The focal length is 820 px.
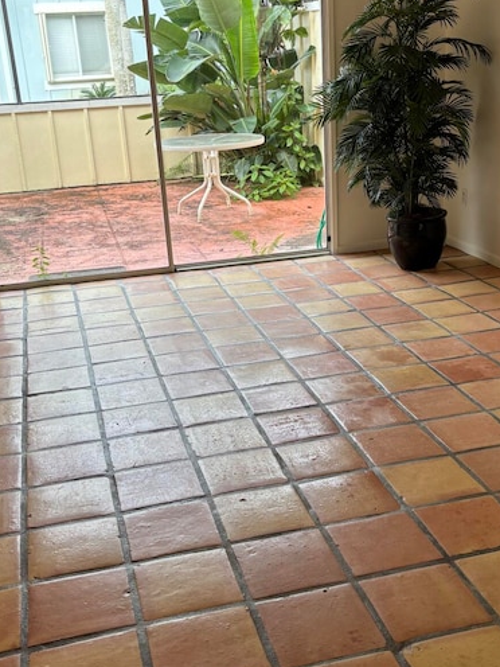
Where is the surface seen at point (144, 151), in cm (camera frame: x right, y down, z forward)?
(-101, -176, 813)

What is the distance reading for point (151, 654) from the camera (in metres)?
2.17

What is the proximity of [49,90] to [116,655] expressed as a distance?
611cm

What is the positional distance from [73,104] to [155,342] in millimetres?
3980

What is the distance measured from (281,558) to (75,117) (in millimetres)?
6185

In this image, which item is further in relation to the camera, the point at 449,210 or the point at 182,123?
the point at 182,123

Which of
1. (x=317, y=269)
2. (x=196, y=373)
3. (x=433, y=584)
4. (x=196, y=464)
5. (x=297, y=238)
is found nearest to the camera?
(x=433, y=584)

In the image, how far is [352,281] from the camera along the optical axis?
17.9ft

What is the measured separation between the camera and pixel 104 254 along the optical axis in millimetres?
7085

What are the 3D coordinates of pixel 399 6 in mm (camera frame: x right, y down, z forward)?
(911, -1976, 5021)

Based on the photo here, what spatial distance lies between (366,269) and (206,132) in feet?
10.1

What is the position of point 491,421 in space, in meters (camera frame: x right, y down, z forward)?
(1.00, 0.37, 3.34)

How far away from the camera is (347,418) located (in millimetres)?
3452

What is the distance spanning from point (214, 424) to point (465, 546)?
1.31 metres

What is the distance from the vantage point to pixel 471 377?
381 cm

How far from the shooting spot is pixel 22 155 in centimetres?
792

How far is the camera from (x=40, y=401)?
385 centimetres

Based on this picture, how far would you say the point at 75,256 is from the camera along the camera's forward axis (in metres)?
7.09

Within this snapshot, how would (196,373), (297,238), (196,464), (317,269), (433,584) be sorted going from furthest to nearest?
(297,238) → (317,269) → (196,373) → (196,464) → (433,584)

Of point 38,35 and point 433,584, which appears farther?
point 38,35

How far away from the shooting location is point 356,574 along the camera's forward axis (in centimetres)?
242

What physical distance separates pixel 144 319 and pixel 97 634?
9.30 ft

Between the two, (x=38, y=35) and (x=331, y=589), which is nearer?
(x=331, y=589)
